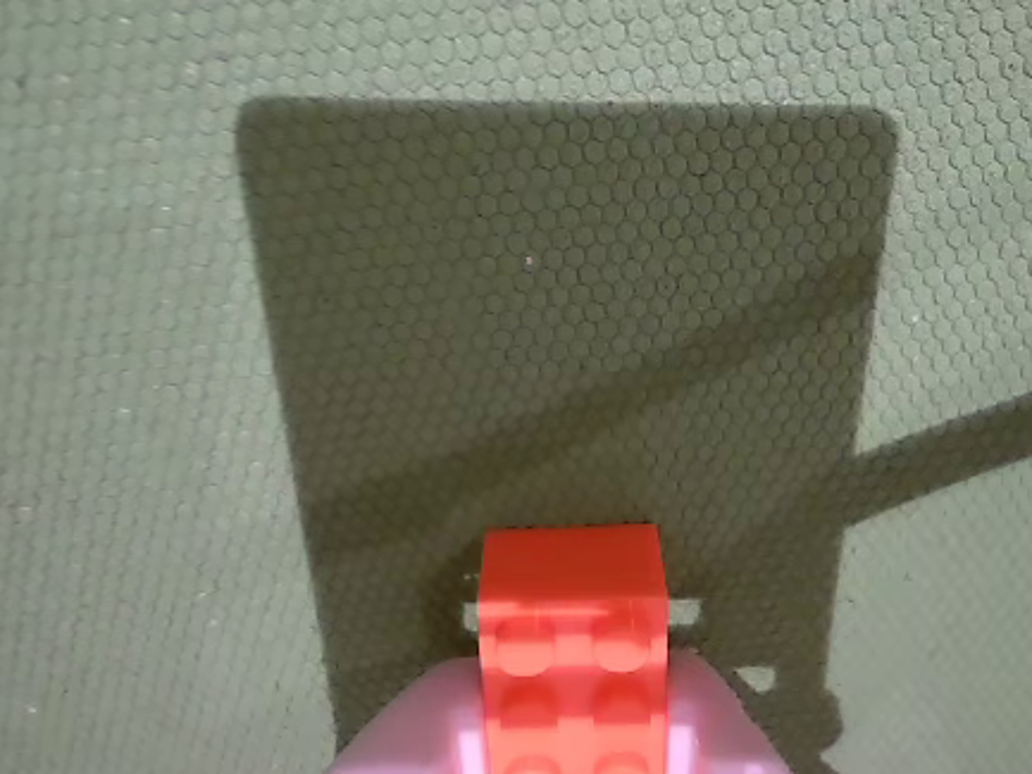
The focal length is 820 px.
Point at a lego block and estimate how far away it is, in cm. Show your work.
Location: (573, 596)
Edges: (485, 700), (666, 691)
Size in the image = sqrt((666 - 485)**2 + (700 - 691)**2) = 181 px
Physical size ~ 1.9 cm
Depth = focal length * physical size / size in the image = 820 * 1.9 / 181 = 8.6 cm
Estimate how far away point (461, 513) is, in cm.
9.4
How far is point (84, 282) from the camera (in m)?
0.082
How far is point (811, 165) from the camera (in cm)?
7.6
